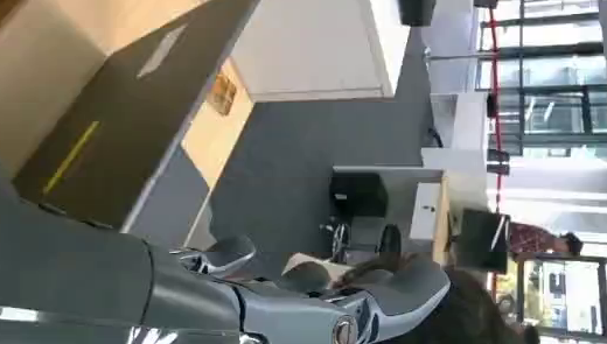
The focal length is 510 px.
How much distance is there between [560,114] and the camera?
524.3cm

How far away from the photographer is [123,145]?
1.159ft

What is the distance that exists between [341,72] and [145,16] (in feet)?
0.987

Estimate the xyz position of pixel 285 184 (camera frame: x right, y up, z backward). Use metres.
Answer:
(-0.094, -0.065, -2.682)

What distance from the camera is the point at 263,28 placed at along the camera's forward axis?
0.753m

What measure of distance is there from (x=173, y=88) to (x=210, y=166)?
1.408 feet

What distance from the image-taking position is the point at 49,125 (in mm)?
510

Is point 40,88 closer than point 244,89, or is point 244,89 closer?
point 40,88

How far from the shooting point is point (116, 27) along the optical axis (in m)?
0.580

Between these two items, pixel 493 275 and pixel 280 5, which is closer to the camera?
pixel 280 5

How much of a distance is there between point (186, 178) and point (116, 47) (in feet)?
0.686

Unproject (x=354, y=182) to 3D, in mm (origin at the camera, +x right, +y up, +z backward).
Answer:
(322, -63, -3208)

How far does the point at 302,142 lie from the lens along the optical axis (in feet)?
9.300

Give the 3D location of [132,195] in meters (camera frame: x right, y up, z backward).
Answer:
(-0.096, -0.013, -0.287)

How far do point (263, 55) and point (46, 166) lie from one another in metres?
0.434

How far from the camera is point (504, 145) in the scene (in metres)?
5.499

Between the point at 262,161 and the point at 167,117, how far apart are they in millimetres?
2114

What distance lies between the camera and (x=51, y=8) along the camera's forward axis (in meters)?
0.499

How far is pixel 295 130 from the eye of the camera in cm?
276.4

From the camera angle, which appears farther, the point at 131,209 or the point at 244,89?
the point at 244,89

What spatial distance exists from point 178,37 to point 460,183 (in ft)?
9.813

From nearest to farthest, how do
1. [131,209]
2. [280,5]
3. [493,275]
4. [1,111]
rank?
[131,209] → [1,111] → [280,5] → [493,275]

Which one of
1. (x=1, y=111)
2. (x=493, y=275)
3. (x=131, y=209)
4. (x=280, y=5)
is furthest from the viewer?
(x=493, y=275)
